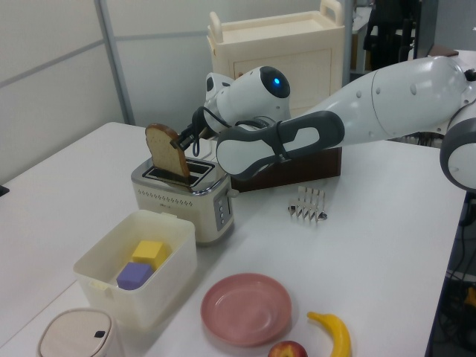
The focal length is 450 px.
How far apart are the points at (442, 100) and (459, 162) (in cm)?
9.5
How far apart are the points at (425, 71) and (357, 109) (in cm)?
10.8
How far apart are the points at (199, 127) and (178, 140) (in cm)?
6.0
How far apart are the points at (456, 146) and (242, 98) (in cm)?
39.5
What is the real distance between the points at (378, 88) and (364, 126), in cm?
6.0
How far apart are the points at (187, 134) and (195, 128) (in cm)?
3.4
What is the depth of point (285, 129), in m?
0.738
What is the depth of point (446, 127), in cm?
66.4
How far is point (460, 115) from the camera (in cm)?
62.1
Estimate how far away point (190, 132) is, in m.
0.993
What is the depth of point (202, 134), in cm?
97.7
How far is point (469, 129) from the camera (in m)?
0.575
